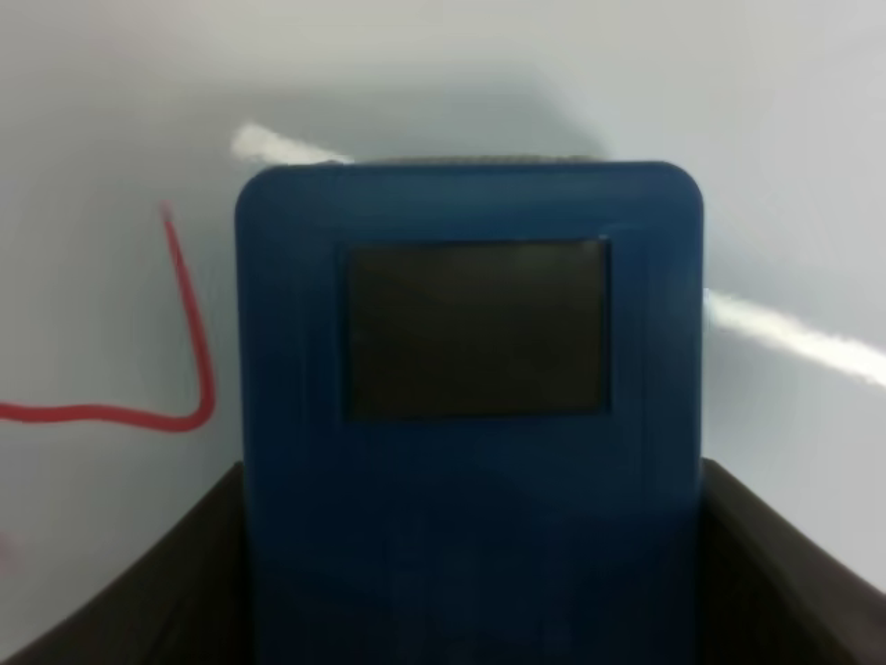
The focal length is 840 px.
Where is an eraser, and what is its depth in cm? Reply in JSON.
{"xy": [469, 417], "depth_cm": 9.4}
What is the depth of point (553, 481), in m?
0.096
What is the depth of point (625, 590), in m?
0.099
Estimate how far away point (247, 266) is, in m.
0.092
